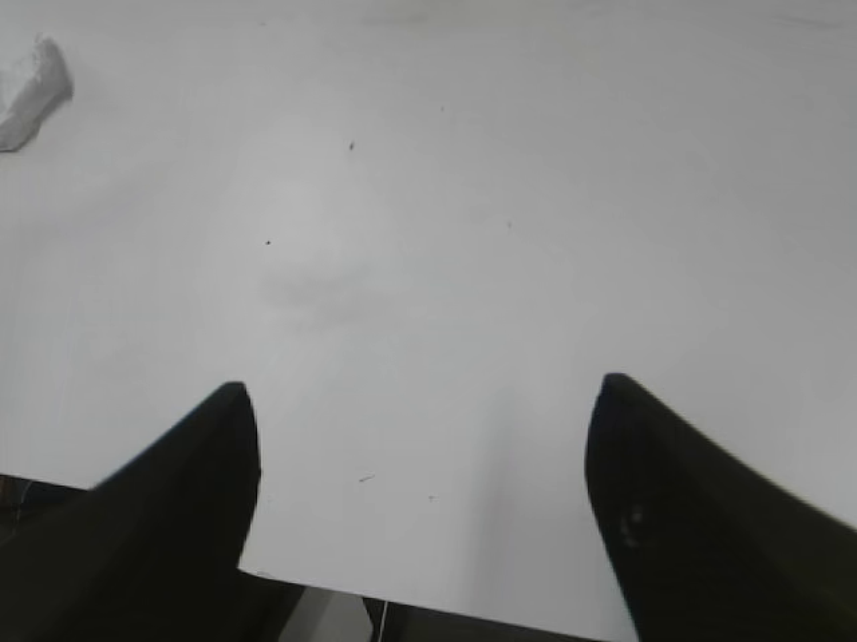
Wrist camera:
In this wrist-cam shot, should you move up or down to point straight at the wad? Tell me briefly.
Go up.
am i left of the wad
no
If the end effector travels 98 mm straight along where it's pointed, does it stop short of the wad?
yes
